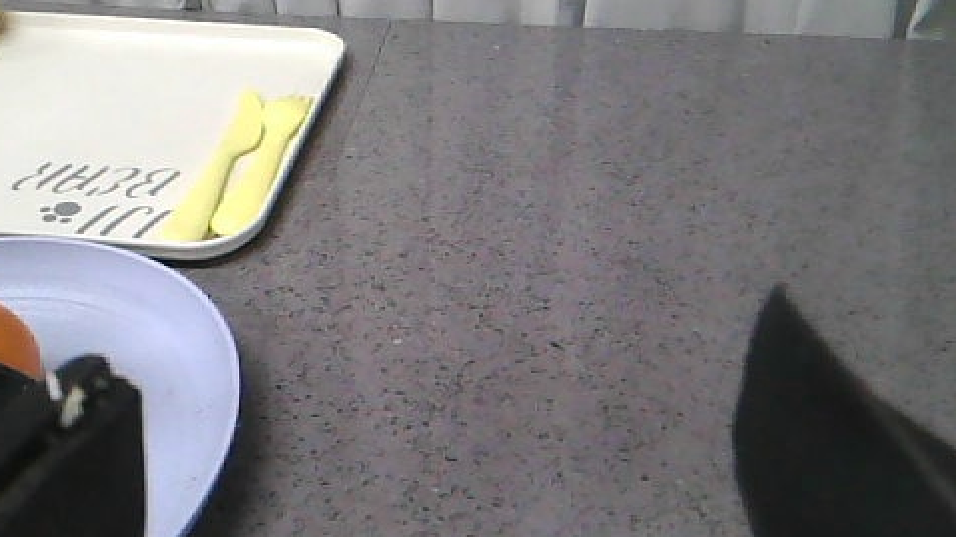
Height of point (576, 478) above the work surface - 0 millimeters
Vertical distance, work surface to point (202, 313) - 30 millimeters
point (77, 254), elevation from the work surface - 30 millimeters
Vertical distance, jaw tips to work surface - 194 millimeters
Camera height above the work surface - 279 millimeters
